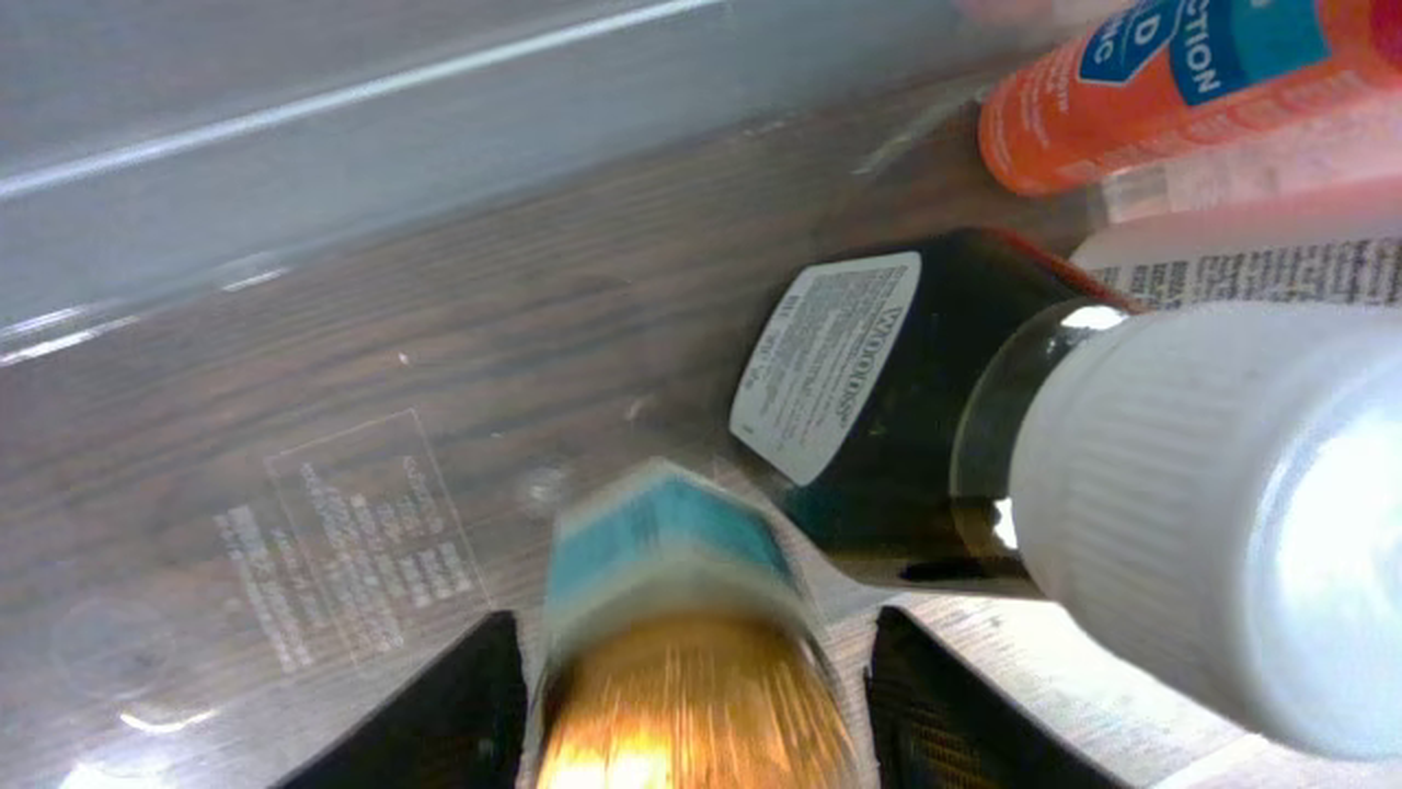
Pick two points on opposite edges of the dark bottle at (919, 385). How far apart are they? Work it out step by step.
Real size: about 5.1 cm
Edges: (859, 576), (970, 230)
Size in pixels = sqrt((970 - 859)^2 + (576 - 230)^2) = 363 px
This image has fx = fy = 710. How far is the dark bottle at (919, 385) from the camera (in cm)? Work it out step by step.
Distance from the camera = focal length * real size / size in pixels = 710 * 5.1 / 363 = 10.0 cm
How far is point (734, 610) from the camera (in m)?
0.078
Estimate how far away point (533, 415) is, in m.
0.148
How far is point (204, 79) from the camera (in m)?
0.132
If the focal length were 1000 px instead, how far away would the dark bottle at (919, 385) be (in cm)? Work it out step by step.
Distance from the camera = focal length * real size / size in pixels = 1000 * 5.1 / 363 = 14.0 cm
